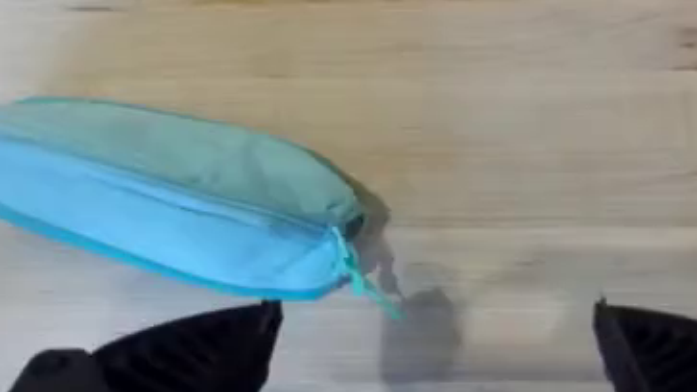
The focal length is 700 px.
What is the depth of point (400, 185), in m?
0.414
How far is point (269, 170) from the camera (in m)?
0.356
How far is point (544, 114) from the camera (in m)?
0.412
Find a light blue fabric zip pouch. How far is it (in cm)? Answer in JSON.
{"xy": [185, 195], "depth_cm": 32.4}
